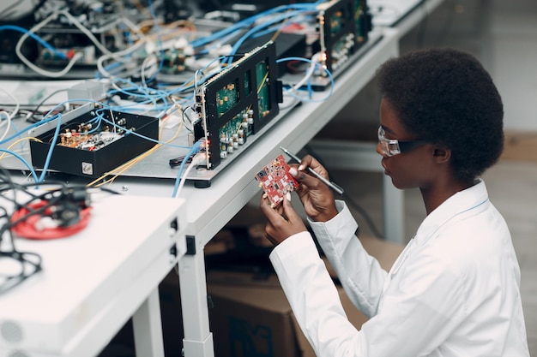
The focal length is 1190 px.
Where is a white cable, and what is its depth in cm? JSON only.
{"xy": [33, 65], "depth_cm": 357.3}
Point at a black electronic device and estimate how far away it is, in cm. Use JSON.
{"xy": [238, 104], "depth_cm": 287.1}
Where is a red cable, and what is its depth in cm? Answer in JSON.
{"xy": [45, 232], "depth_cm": 229.8}
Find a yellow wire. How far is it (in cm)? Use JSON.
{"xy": [132, 161], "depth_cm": 286.9}
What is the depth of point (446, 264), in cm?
254.4
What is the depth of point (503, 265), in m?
2.614
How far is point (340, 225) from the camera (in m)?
2.979
